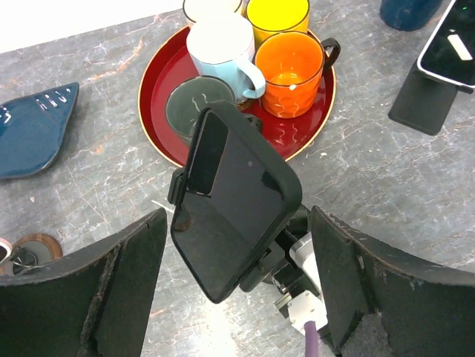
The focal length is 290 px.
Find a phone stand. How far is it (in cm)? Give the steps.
Location: (424, 100)
Edge pixels: (400, 89), (448, 112)
Apparent size = sqrt((448 - 400)**2 + (112 - 89)**2) = 53 px
Actual size ~ 7.1 cm
Depth = focal length * actual size / apparent size = 290 * 7.1 / 53 = 38.8 cm
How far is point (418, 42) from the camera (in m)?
0.451
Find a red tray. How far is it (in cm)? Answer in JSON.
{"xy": [171, 67], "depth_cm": 49.9}
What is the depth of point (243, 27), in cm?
35.7
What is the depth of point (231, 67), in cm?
35.5
